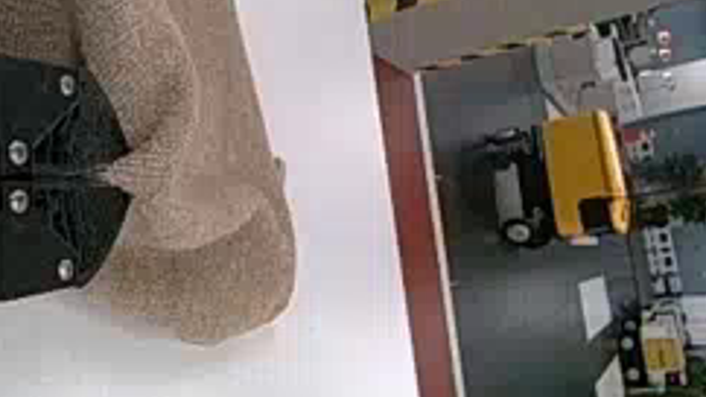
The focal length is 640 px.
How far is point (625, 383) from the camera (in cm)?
780.7
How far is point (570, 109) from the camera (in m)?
7.279
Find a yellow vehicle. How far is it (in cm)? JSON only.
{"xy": [558, 164], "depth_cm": 382.3}
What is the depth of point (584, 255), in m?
6.942
